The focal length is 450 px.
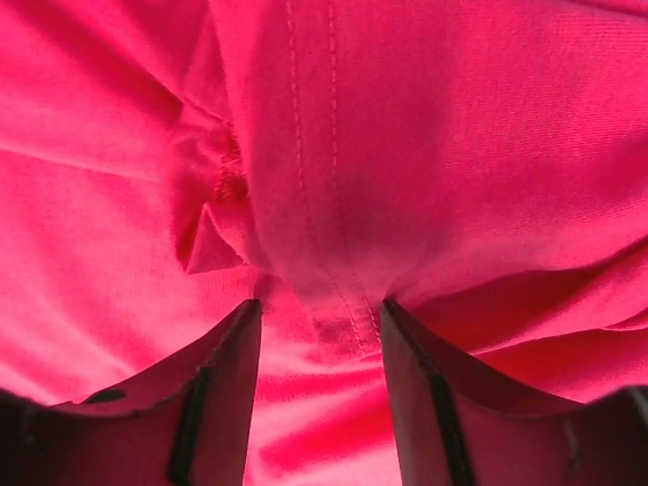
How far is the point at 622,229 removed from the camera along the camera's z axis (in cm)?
9.7

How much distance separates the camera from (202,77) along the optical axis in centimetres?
9.4

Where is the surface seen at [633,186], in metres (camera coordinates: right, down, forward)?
(0.065, -0.012, 0.094)

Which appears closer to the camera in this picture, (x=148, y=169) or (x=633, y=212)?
(x=633, y=212)

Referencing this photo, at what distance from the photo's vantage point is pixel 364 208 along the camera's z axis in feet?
0.321

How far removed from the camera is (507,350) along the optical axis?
0.444ft

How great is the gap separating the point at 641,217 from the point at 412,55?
0.202 feet

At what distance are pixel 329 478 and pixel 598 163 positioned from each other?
170 mm

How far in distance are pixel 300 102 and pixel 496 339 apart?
0.083 meters

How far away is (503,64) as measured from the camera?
0.083 metres

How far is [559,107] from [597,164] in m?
0.016

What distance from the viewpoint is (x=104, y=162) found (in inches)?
4.77

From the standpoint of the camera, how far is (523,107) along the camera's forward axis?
0.087 meters

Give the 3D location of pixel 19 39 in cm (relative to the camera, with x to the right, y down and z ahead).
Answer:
(-7.0, -4.7, 10.4)

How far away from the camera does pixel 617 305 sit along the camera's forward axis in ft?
0.353

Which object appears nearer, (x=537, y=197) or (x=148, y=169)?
(x=537, y=197)

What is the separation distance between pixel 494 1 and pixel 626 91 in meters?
0.034

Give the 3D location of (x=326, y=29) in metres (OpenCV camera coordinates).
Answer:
(0.000, -0.037, 0.080)

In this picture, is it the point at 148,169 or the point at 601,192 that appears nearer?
the point at 601,192

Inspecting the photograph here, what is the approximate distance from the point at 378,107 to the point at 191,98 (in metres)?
0.041

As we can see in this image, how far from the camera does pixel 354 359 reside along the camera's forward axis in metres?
0.152
